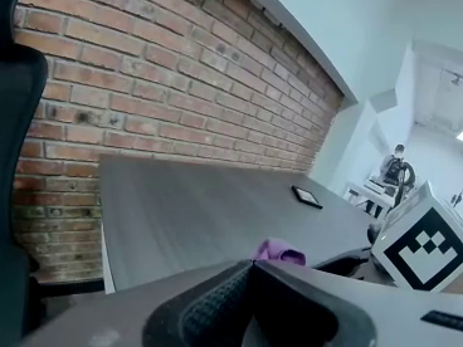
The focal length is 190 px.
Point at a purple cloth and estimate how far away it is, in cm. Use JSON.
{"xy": [271, 249], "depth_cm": 21.5}
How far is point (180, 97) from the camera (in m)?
0.626
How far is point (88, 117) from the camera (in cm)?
46.0
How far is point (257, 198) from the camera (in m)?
0.643
